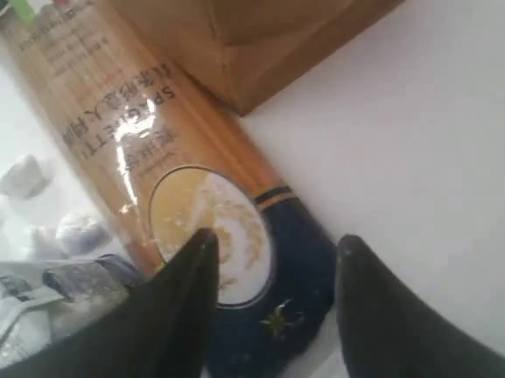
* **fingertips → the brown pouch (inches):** 4.0
